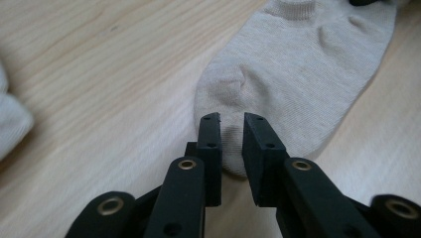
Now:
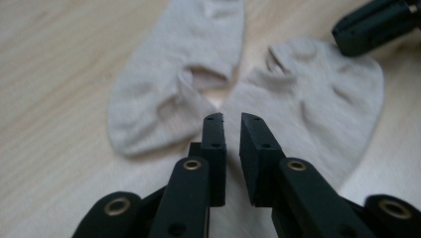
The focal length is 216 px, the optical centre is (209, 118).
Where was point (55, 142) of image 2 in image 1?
[58, 93]
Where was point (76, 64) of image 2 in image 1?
[79, 17]
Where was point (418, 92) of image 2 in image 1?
out of view
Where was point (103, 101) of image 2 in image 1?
[110, 53]
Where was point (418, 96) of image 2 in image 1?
out of view
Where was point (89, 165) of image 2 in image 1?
[96, 115]
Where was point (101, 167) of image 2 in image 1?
[109, 117]
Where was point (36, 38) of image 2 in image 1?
out of view
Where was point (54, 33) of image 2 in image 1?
out of view
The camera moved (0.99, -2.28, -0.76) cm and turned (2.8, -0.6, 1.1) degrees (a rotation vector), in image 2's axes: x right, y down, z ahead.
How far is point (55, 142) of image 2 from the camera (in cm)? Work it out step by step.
Match in image 1: (58, 93)
Lens distortion: small
Without the rotation = (58, 93) rotated by (-2.8, 0.6, -1.1) degrees = (62, 107)
Parallax in y = 107 - 142 = -35 px
Pixels from centre = 107 - 118 = -11 px
Depth = (focal length · move down - pixels from centre · move ahead) / parallax = (216 · (-2.28) - (-11) · (-0.76)) / (-35) = (-492.48 - 8.36) / (-35) = -500.84 / (-35) = 14.3 cm
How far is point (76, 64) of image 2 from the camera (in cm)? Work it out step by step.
Match in image 1: (79, 17)
Lens distortion: small
Without the rotation = (79, 17) rotated by (-2.8, 0.6, -1.1) degrees = (83, 33)
Parallax in y = 33 - 64 = -31 px
Pixels from centre = 33 - 118 = -85 px
Depth = (focal length · move down - pixels from centre · move ahead) / parallax = (216 · (-2.28) - (-85) · (-0.76)) / (-31) = (-492.48 - 64.6) / (-31) = -557.08 / (-31) = 18.0 cm
